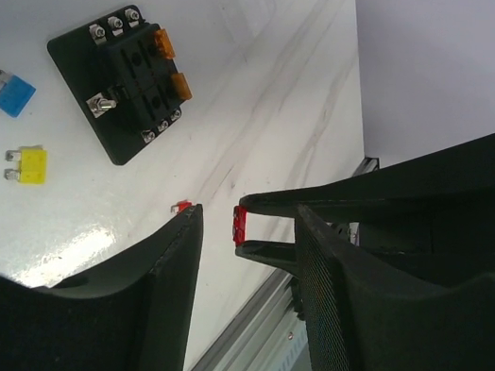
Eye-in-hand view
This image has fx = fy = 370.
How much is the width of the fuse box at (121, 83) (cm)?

The fuse box at (121, 83): about 6.9 cm.

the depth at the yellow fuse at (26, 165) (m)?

Estimated at 0.196 m.

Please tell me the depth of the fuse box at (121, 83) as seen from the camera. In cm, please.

Estimated at 22.4 cm.

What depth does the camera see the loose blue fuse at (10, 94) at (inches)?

7.4 in, roughly.

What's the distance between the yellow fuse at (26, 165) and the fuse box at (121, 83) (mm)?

I'd say 71 mm.

